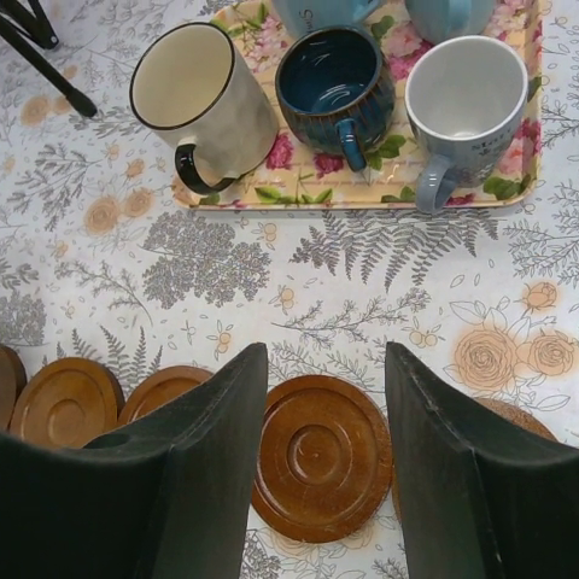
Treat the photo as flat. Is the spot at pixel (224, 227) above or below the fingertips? The spot at pixel (224, 227) appears above the fingertips in the photo.
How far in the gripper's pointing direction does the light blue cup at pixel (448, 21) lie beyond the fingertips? It's 27.9 centimeters.
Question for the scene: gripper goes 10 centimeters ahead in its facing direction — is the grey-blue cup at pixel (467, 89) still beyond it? Yes
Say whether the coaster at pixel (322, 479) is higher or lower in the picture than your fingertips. In the picture, the coaster at pixel (322, 479) appears lower than the fingertips.
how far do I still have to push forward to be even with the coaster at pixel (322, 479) About 2.9 centimeters along the axis.
